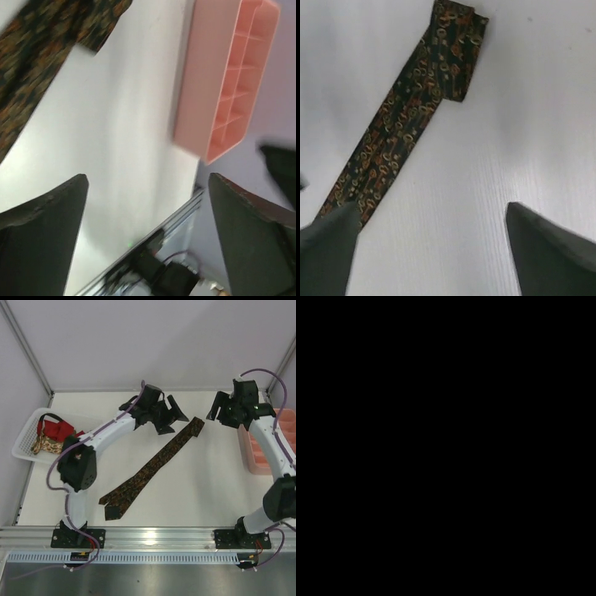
i need the depth for pixel (441, 123)
A: 2.172 m
B: 1.214 m
C: 0.379 m
D: 0.678 m

C

How far does the camera sit from pixel (325, 290)?
A: 0.108 m
B: 0.208 m

A

Depth to pixel (541, 79), please.
A: 0.173 m
B: 0.087 m
C: 0.044 m
D: 0.344 m

D

the depth at pixel (336, 96)?
A: 0.415 m
B: 0.251 m

A

How far apart are pixel (313, 179) and pixel (310, 111) in real space, point to point?
A: 0.015 m
B: 0.027 m
C: 0.089 m
D: 0.049 m

C

Estimate the camera's range to pixel (310, 111).
A: 0.773 m
B: 0.429 m

B

